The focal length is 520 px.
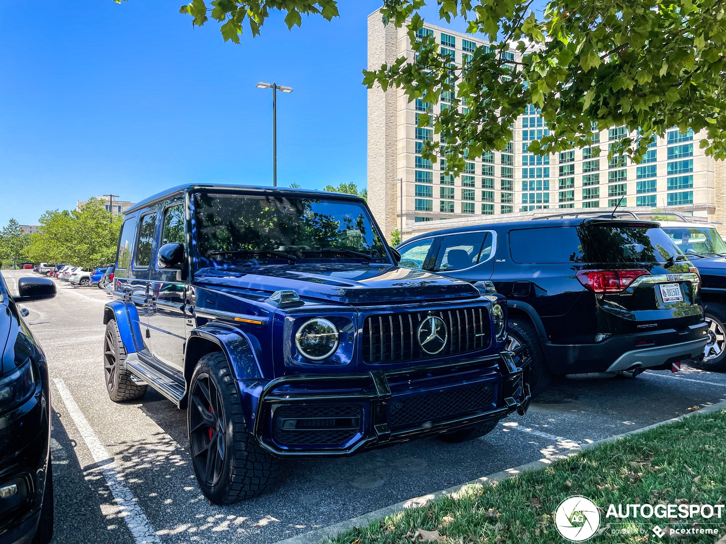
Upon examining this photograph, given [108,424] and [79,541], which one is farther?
[108,424]

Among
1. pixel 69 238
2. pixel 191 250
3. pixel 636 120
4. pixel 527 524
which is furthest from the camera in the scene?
pixel 69 238

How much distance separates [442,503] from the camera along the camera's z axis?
2.94m

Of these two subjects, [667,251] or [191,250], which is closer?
[191,250]

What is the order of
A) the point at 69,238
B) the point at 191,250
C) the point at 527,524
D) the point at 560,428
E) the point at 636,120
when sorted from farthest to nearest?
1. the point at 69,238
2. the point at 636,120
3. the point at 560,428
4. the point at 191,250
5. the point at 527,524

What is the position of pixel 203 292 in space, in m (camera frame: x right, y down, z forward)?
(-1.10, 0.14, 3.59)

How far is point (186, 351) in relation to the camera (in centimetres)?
348

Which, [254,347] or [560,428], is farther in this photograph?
[560,428]

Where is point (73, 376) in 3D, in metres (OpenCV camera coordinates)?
(-3.83, 1.38, 6.86)

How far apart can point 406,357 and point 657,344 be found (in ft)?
10.4

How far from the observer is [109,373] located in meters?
5.67

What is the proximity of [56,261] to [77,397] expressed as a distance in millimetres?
58609

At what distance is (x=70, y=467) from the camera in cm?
380

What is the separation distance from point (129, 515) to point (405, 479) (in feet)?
5.74

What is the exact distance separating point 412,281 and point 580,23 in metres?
2.71

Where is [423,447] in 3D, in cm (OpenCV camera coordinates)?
(49, 143, 422)

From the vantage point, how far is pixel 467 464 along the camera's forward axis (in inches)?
151

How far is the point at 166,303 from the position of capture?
166 inches

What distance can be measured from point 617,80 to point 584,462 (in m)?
3.32

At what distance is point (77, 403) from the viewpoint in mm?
5527

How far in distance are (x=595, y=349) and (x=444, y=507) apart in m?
2.64

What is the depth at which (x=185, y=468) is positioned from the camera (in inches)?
149

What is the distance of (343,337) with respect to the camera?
285cm
